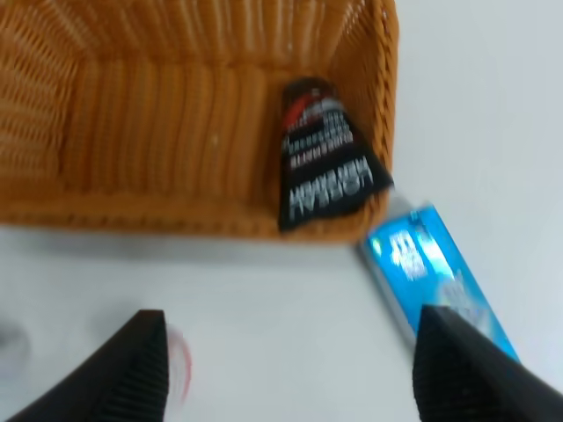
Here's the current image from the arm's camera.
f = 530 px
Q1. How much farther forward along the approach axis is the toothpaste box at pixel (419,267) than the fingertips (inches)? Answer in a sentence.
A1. Looking down the gripper's axis, the fingertips are behind the toothpaste box at pixel (419,267) by 9.0 in.

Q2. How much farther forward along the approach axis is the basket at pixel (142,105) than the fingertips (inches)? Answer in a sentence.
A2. Looking down the gripper's axis, the fingertips are behind the basket at pixel (142,105) by 13.6 in.

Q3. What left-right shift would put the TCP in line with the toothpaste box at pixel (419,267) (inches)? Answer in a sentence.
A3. The lateral move that lines the hand up with the toothpaste box at pixel (419,267) is 3.7 in to the right.

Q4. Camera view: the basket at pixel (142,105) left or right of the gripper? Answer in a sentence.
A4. To bring the tool in line with the basket at pixel (142,105), nudge it left.

